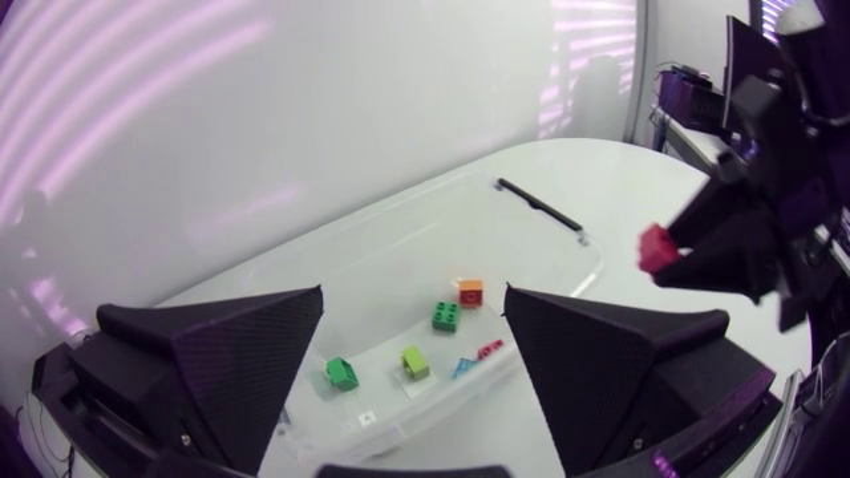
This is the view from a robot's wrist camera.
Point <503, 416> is 0 centimetres above the table.
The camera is 35 centimetres above the table.
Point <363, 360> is 0 centimetres above the table.
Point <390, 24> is 34 centimetres above the table.
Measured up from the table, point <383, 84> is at 23 centimetres.
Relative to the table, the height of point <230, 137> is 23 centimetres.
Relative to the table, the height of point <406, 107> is 17 centimetres.
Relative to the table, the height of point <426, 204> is 17 centimetres.
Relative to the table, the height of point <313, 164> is 12 centimetres.
